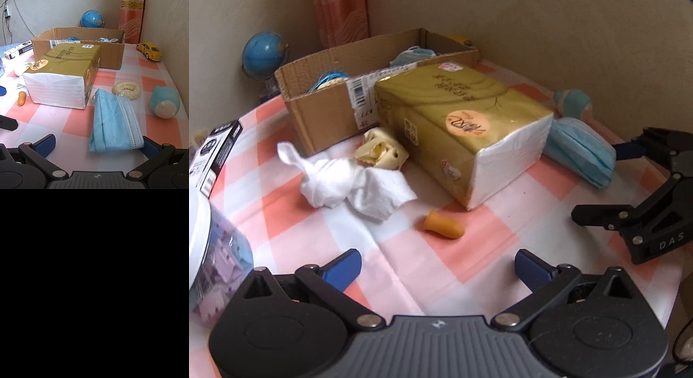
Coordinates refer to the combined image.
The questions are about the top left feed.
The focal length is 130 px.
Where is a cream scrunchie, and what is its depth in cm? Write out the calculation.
Pixel: (127, 89)
Opposite edges: (114, 85), (140, 93)
Size in the image = √((140 - 114)² + (93 - 85)²) = 27 px
Actual size ≈ 4.8 cm
Depth = focal length · actual size / size in the image = 130 · 4.8 / 27 = 23.1 cm
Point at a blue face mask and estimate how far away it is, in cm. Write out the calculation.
Pixel: (114, 123)
Opposite edges: (93, 120), (139, 125)
Size in the image = √((139 - 93)² + (125 - 120)²) = 46 px
Actual size ≈ 5.2 cm
Depth = focal length · actual size / size in the image = 130 · 5.2 / 46 = 14.7 cm
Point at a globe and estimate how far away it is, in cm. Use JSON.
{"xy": [92, 19], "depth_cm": 88.8}
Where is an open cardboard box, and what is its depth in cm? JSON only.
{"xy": [110, 56], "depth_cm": 26.4}
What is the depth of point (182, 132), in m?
0.17
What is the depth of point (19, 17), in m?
1.03
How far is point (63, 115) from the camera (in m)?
0.18
